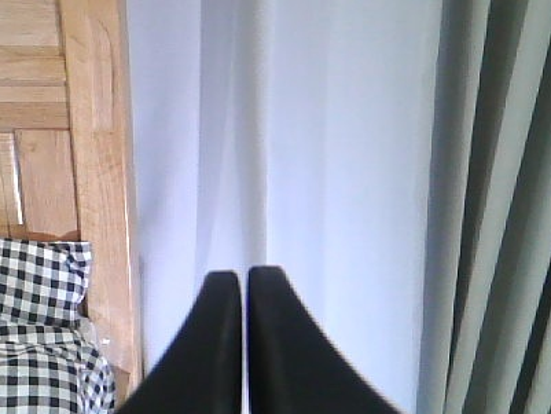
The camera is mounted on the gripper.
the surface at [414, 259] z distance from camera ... 95.9 cm
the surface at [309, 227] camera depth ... 93.1 cm
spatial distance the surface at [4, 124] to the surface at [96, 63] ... 13.3 cm
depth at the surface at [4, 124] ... 75.5 cm
